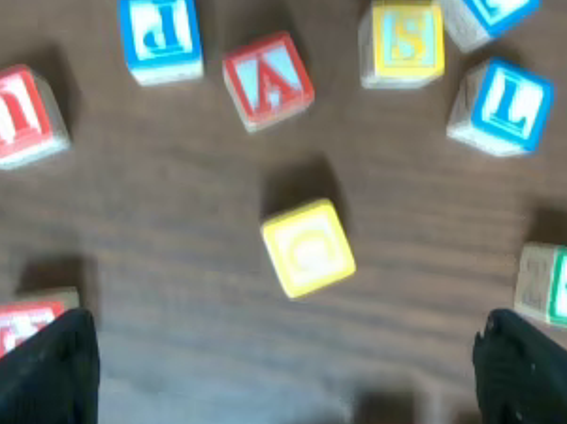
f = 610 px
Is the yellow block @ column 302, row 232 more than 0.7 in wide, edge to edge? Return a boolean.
true
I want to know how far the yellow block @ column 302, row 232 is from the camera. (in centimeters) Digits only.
24.2
